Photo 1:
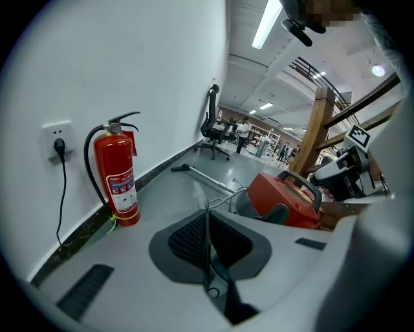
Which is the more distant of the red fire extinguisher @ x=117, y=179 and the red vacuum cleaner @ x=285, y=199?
the red fire extinguisher
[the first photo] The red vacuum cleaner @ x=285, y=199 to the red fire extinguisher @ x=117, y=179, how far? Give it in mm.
433 millimetres
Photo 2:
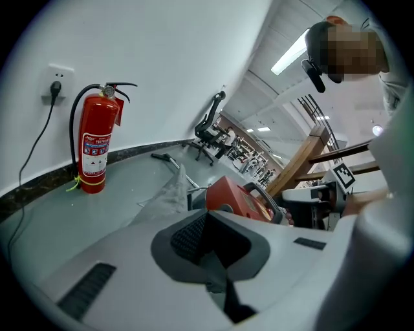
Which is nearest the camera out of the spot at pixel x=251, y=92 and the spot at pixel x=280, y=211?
the spot at pixel x=280, y=211
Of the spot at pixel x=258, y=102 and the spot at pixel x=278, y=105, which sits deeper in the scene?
the spot at pixel x=258, y=102
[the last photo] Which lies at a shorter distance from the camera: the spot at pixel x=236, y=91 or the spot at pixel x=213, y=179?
the spot at pixel x=213, y=179
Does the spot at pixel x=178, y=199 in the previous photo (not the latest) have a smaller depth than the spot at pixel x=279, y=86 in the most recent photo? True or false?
true
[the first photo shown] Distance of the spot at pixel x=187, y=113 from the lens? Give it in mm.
952 millimetres
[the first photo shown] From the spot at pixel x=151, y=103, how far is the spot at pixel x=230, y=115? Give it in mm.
5391 millimetres
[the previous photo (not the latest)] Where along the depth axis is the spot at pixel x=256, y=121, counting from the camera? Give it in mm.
4892 millimetres
